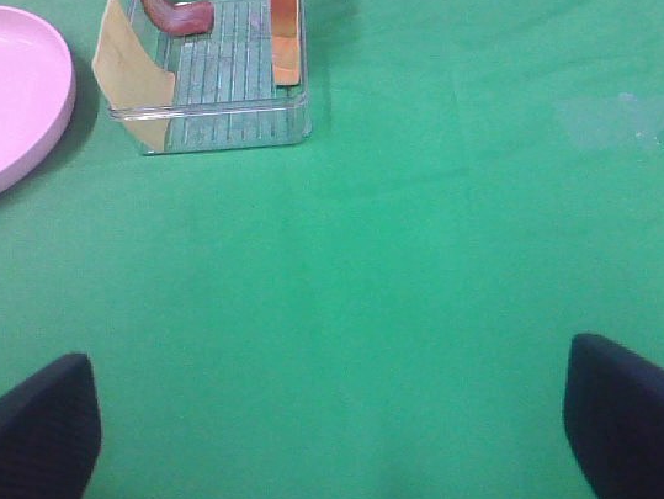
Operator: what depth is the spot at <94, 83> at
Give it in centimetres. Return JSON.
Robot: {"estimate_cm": 47.7}
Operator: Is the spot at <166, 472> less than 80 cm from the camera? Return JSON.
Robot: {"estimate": true}
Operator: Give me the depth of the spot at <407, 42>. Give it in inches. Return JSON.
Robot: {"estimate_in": 19.0}
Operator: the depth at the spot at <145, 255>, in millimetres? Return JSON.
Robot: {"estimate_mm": 390}
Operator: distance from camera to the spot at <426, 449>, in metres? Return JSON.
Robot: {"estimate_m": 0.320}
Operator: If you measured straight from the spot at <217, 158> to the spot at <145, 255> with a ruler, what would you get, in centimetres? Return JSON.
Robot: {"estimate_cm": 8.7}
